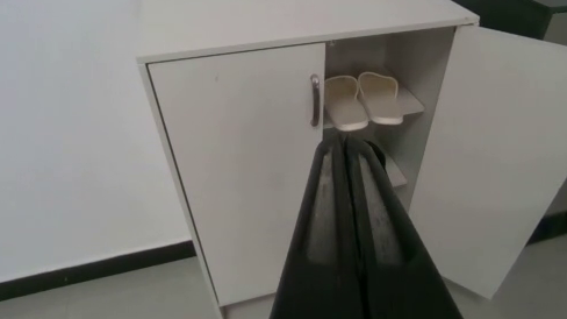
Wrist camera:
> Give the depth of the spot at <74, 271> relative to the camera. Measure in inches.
44.3 inches
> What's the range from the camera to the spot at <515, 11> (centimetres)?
68.8 centimetres
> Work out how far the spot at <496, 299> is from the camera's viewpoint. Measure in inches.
42.4 inches
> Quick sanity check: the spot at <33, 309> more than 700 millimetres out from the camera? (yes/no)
Yes
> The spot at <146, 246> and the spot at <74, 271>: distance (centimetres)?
20.8 centimetres
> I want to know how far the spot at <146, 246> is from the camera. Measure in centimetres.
113.9 centimetres
